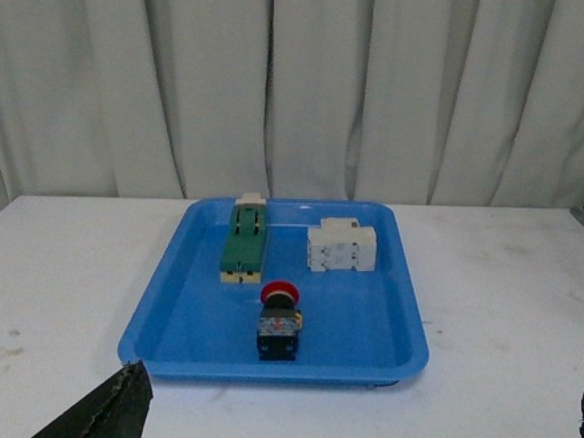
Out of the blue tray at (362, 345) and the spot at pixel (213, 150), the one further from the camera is the spot at pixel (213, 150).
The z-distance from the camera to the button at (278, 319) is 0.473 m.
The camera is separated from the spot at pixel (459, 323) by 0.533 m.
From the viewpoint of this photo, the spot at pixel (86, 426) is 0.078 m away.
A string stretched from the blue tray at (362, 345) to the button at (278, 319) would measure 0.087 m.
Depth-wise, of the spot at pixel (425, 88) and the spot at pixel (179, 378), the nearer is the spot at pixel (179, 378).
